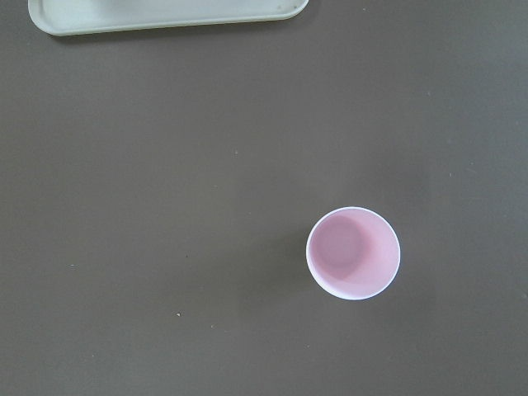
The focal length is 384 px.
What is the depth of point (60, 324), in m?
0.404
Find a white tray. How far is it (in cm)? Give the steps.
Location: (165, 12)
Opposite edges: (31, 18), (289, 18)
Span in pixels = 289 - 31 = 258 px
Actual span ≈ 27.6 cm
Depth = focal length * actual span / span in pixels = 384 * 27.6 / 258 = 41.1 cm
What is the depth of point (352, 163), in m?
0.399
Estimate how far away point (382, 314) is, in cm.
39.2
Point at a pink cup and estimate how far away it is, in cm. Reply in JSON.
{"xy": [354, 251], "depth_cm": 39.3}
